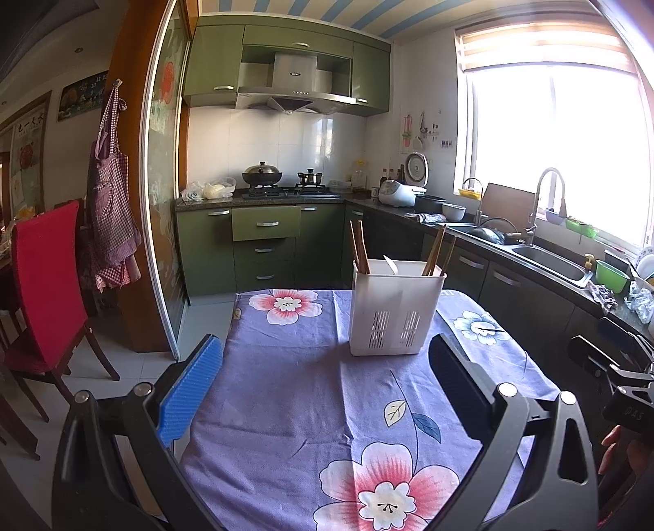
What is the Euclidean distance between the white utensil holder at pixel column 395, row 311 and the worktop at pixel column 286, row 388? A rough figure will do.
Somewhere around 20 centimetres.
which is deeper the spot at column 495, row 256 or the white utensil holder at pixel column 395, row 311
Probably the spot at column 495, row 256.
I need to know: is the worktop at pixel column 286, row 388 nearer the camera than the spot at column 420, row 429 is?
No.
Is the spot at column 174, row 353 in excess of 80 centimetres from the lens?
Yes.
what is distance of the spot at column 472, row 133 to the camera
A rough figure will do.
140 centimetres.
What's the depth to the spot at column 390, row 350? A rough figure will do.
About 41 centimetres.
